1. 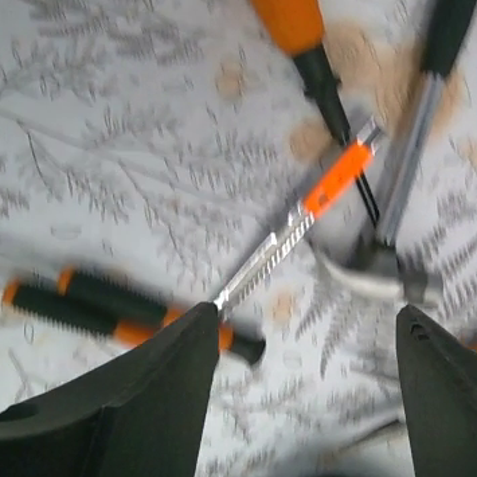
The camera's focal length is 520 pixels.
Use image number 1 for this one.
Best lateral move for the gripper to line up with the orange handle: right.
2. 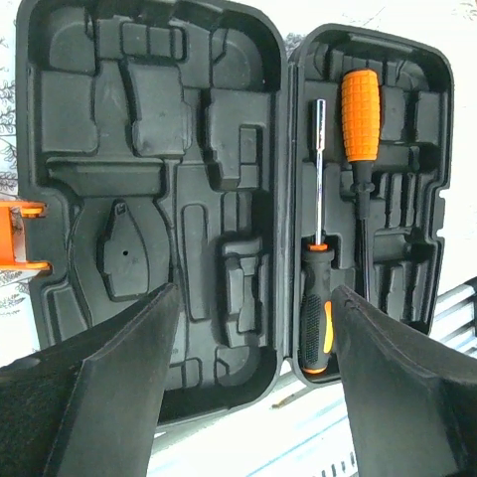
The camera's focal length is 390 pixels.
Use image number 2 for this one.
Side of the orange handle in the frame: right.
